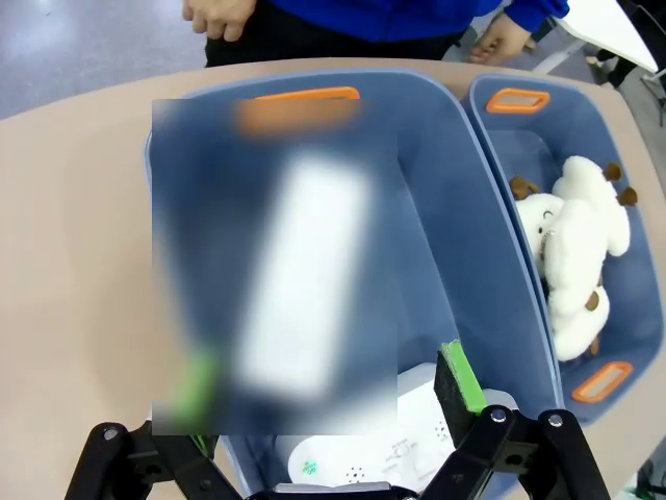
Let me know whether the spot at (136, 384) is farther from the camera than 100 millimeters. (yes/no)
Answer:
yes
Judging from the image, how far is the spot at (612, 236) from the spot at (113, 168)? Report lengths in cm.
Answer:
43.6
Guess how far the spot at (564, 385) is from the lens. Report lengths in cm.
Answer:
29.0
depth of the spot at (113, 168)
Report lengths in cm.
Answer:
24.7
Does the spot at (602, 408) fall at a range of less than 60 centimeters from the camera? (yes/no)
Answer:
yes
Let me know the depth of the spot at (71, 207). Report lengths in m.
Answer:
0.231
